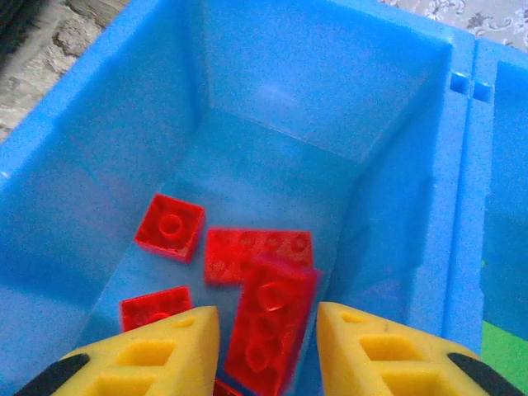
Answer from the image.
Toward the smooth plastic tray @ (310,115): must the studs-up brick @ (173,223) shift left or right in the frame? right
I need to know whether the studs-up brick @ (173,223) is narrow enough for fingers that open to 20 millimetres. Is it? No
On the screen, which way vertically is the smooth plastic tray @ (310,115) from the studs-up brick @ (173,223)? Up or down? up
